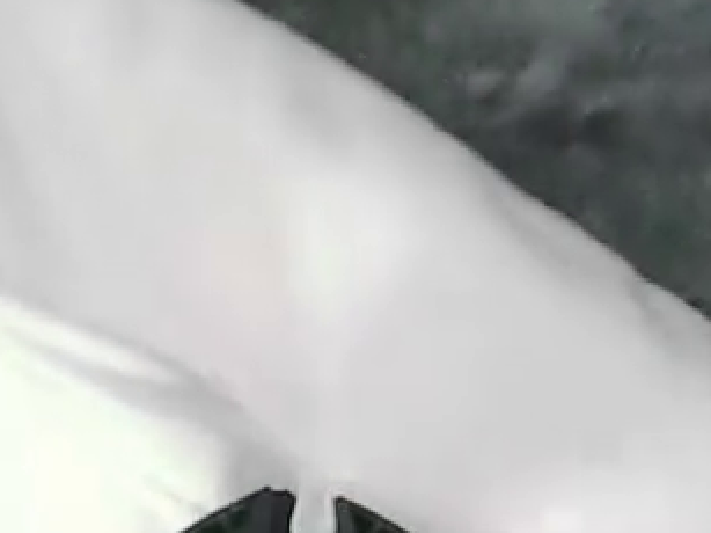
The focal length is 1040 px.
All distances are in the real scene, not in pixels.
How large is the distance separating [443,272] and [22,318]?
0.214 feet

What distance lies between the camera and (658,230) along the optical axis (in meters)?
0.159

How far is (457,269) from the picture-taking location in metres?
0.140

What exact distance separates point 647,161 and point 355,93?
0.155 ft

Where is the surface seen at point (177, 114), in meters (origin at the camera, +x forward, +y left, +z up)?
(0.140, 0.023, 0.020)

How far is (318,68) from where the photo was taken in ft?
0.440

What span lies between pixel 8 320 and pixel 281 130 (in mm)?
55

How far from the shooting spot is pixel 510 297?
0.460 ft

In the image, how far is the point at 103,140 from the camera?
0.473ft

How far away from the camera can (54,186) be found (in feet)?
0.487

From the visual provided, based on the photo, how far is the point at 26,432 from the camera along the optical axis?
0.172 m

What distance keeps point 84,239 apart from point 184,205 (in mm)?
17

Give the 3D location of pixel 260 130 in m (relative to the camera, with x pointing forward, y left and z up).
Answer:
(0.138, 0.012, 0.018)

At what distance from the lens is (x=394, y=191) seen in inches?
5.38

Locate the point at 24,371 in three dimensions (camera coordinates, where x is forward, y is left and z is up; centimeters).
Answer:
(16.4, 5.2, -1.7)

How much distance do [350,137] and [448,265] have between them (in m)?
0.021

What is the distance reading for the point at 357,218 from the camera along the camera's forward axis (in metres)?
0.139

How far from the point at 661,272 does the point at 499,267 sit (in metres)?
0.037
